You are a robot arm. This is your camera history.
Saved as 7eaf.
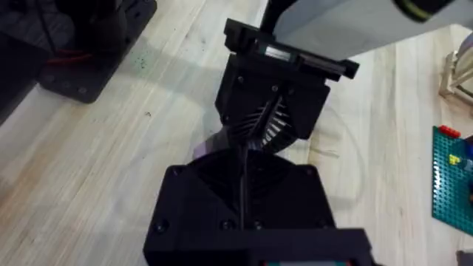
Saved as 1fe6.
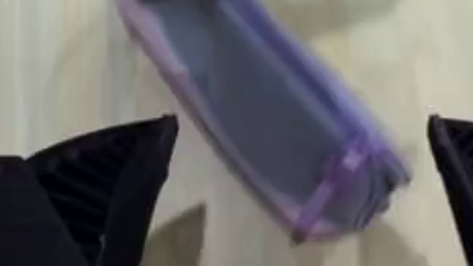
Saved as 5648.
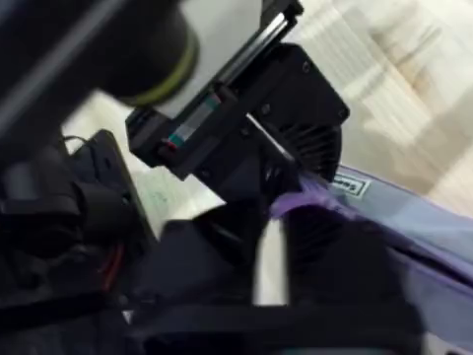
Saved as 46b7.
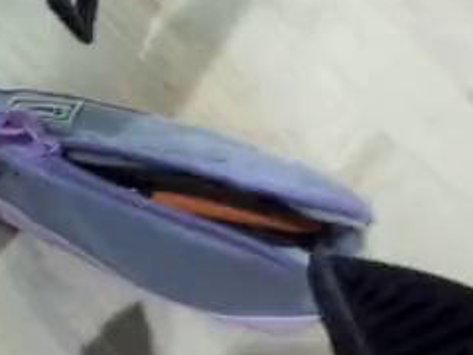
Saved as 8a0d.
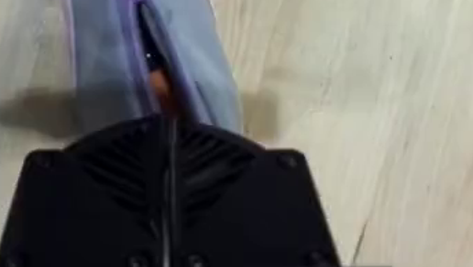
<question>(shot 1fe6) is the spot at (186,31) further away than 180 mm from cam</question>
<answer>Yes</answer>
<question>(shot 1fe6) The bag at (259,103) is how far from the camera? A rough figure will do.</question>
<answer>The photo places the bag at (259,103) at a depth of 301 mm.</answer>
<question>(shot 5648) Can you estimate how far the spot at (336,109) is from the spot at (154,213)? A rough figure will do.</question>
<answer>The 3D distance between the spot at (154,213) and the spot at (336,109) comes to 260 mm.</answer>
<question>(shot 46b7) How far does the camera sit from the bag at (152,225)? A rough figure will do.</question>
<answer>The depth of the bag at (152,225) is 316 mm.</answer>
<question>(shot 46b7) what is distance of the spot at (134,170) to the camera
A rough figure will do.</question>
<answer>From where the picture was taken, the spot at (134,170) is about 331 mm away.</answer>
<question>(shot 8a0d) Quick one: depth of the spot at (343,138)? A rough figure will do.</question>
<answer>Relative to the camera, the spot at (343,138) sits at a depth of 335 mm.</answer>
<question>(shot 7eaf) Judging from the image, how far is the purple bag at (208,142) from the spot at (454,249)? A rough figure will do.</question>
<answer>Straight-line distance, the purple bag at (208,142) to the spot at (454,249): 365 mm.</answer>
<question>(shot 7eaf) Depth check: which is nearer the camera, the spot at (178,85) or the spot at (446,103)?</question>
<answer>Of the spot at (178,85) and the spot at (446,103), the shallower in depth is the spot at (178,85).</answer>
